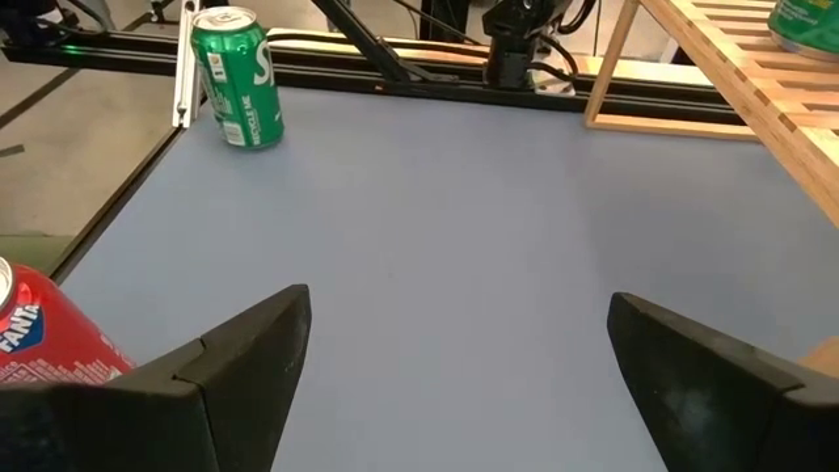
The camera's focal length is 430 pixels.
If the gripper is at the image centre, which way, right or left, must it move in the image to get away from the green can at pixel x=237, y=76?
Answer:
Right.
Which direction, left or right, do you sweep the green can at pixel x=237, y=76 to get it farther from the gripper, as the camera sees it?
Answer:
Left.
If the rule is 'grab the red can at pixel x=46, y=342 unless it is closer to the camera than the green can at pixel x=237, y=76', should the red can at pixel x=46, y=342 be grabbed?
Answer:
No.
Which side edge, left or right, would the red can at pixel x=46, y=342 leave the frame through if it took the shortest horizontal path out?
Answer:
Left.
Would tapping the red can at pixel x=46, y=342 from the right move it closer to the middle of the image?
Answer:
No.
